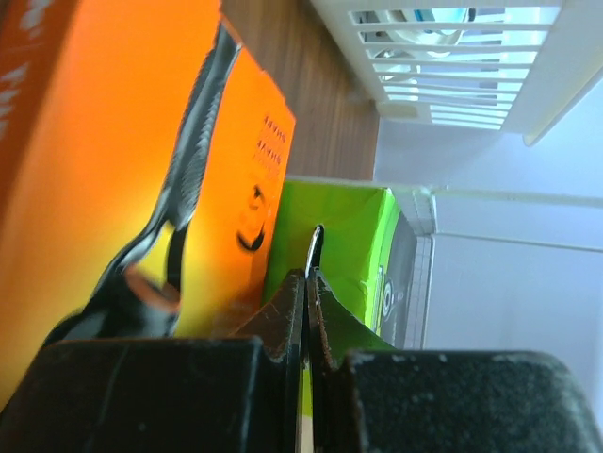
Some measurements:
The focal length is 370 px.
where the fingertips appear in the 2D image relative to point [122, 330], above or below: Above.
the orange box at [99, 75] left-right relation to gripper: Left.
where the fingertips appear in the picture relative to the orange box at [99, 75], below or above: Below.
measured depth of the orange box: 0.077 m.
